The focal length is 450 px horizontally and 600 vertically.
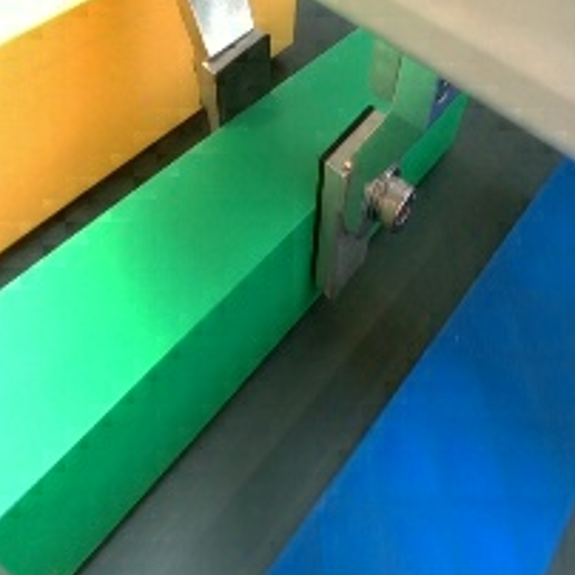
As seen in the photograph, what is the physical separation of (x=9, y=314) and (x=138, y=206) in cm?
4.1

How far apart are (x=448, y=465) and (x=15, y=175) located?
142mm

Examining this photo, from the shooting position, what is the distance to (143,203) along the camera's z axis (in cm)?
13.1

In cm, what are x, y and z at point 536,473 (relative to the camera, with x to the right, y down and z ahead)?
(5.1, 2.9, 9.3)

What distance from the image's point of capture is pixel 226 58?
0.501 ft

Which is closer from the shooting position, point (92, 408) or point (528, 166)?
point (92, 408)

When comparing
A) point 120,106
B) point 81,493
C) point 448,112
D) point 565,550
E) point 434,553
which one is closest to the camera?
point 434,553

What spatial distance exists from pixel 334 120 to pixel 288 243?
1.78 inches

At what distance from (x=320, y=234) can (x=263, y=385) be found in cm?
3.9

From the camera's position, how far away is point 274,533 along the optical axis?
11.6cm

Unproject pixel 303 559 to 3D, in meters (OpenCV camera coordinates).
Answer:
(0.003, 0.037, 0.080)

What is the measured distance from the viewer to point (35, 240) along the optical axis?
6.08 inches

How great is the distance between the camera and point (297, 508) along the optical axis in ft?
0.40

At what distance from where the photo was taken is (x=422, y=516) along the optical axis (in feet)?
0.28

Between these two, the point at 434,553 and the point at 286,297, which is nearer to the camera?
the point at 434,553

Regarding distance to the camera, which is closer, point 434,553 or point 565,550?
point 434,553

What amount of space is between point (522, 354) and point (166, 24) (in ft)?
0.46

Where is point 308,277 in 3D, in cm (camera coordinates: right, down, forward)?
(0.7, -0.2, 15.3)

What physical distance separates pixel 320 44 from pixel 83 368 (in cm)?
18.6

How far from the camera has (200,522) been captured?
115 mm

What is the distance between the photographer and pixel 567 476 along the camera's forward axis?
0.306 feet

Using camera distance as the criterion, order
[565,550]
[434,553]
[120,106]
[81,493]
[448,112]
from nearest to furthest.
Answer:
1. [434,553]
2. [81,493]
3. [565,550]
4. [120,106]
5. [448,112]

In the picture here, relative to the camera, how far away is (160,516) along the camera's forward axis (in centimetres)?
11.5
